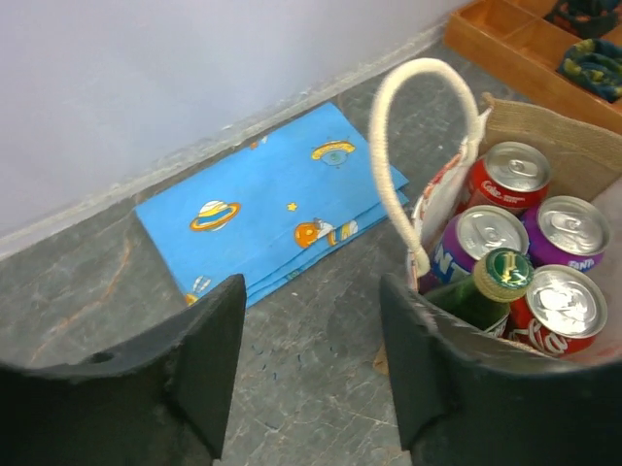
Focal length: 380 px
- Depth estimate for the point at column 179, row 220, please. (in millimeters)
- around 428 millimeters
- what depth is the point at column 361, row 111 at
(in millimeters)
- around 526 millimeters
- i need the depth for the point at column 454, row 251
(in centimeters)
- around 29.4 centimeters
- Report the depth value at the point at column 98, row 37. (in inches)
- around 13.1 inches
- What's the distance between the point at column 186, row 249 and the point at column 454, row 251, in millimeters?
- around 274 millimeters
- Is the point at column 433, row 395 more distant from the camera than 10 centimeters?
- nope
